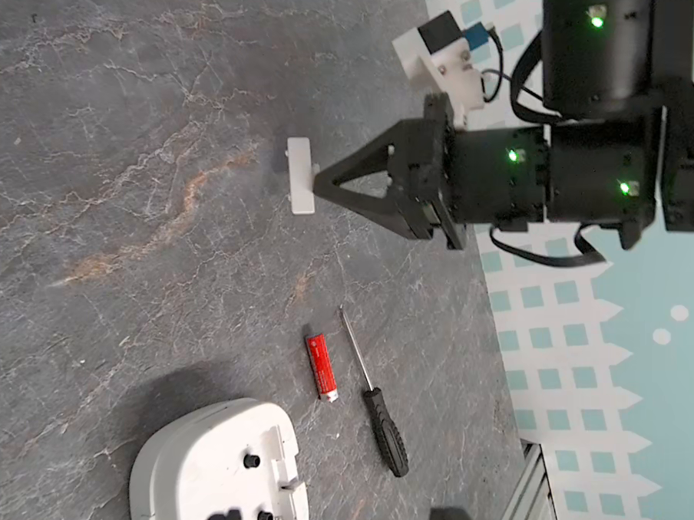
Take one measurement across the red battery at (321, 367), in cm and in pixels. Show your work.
True size ≈ 4.9 cm
Opposite edges: (313, 334), (330, 401)
Size in pixels = sqrt((330 - 313)^2 + (401 - 334)^2) = 69 px
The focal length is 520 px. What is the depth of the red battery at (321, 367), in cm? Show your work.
Distance from the camera = focal length * true size / size in pixels = 520 * 4.9 / 69 = 36.9 cm
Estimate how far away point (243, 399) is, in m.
0.299
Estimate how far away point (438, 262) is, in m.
0.616
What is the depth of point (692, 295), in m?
0.671
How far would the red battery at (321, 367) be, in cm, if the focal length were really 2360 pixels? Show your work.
Distance from the camera = focal length * true size / size in pixels = 2360 * 4.9 / 69 = 167.6 cm
